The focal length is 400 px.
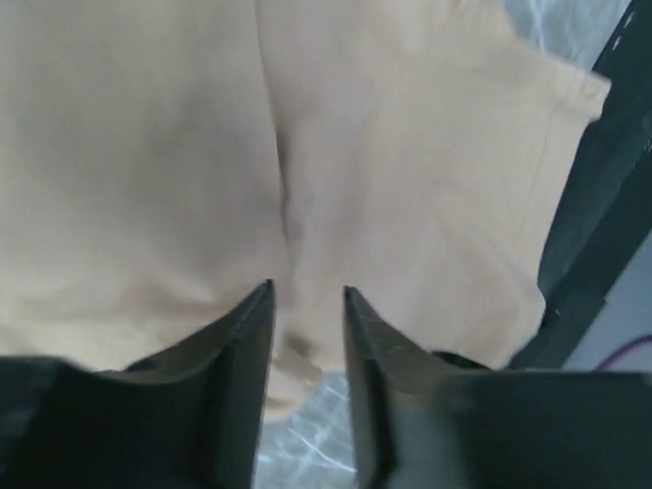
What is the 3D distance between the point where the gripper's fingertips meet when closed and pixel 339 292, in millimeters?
69

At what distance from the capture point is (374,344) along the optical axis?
0.090 metres

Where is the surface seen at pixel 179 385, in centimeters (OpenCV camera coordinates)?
(-2.2, 2.1, 6.0)

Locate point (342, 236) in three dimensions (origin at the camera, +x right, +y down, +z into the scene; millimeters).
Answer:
(9, -5, 203)

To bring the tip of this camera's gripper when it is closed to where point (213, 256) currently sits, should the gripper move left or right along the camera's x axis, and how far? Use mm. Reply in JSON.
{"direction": "left", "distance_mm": 45}

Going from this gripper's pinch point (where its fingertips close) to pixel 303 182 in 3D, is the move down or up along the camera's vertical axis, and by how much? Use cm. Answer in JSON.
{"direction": "up", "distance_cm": 4.7}

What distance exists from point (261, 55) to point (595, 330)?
1.028ft

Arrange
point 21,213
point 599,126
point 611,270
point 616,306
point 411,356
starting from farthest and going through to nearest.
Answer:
point 616,306, point 611,270, point 599,126, point 21,213, point 411,356

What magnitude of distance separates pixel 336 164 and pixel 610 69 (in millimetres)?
160

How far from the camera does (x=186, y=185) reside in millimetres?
167

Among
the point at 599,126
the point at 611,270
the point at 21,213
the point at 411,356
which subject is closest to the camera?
the point at 411,356

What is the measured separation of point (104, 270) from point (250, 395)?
0.325 ft

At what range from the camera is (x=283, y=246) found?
0.637 ft

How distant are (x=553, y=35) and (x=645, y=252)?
0.185 meters

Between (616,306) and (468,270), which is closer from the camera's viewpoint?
(468,270)

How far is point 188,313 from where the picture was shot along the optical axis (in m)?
0.193

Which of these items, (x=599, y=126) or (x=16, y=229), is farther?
(x=599, y=126)

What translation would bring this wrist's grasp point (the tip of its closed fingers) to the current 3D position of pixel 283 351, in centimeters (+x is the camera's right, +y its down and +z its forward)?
(-1.6, 3.8, 6.3)

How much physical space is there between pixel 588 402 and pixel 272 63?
0.158m

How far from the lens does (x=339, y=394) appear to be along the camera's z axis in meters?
0.251

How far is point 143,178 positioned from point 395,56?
0.119 m

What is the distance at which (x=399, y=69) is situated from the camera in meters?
0.176

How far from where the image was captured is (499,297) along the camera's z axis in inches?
9.97

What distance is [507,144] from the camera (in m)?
0.211

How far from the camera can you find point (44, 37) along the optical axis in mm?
132

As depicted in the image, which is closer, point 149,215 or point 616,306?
point 149,215

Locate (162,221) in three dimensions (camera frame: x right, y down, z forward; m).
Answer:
(-0.069, -0.011, 0.170)
